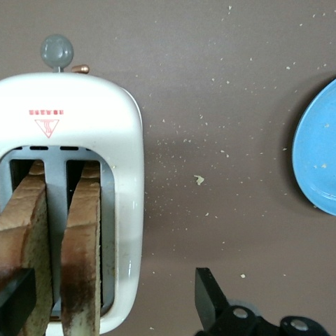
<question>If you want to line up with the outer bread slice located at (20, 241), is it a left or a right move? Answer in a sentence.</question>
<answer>The lateral correction needed for the outer bread slice located at (20, 241) is to the left.</answer>
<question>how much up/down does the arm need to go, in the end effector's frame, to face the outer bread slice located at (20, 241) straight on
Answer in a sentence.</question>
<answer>From the hand camera's perspective, the outer bread slice located at (20, 241) is offset from the gripper centerline by 2.3 centimeters up.</answer>
